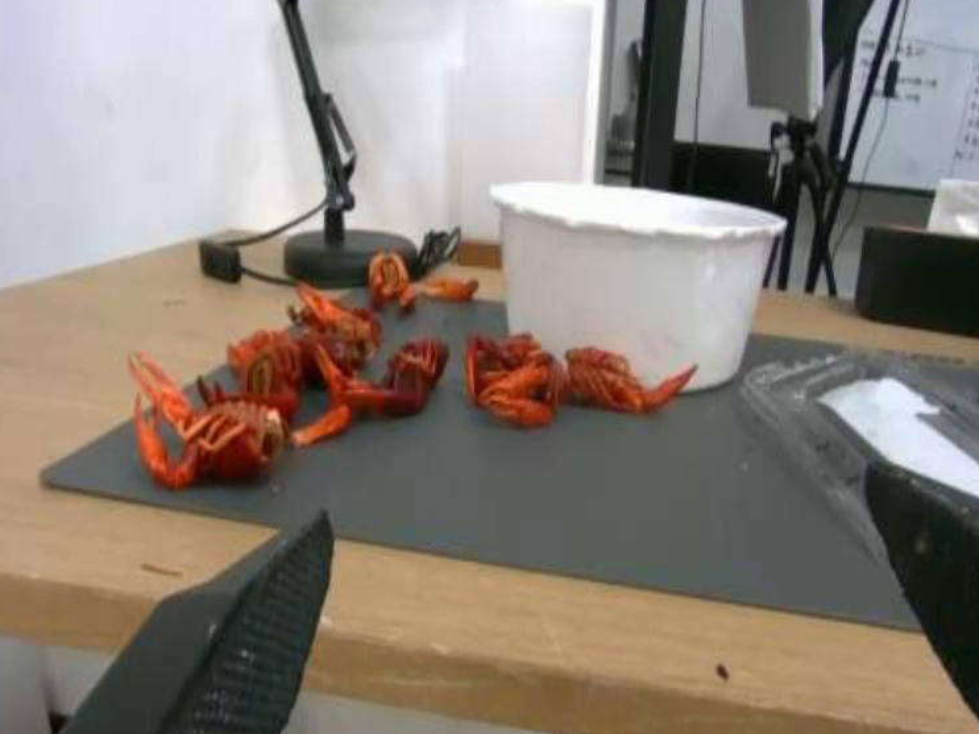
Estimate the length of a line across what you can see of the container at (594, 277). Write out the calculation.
Physical span ~ 18.1 cm
Opposite edges: (503, 262), (756, 304)
Span in the image = sqrt((756 - 503)**2 + (304 - 262)**2) = 256 px
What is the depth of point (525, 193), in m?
0.550
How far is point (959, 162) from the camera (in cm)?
234.4
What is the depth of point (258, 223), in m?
0.869
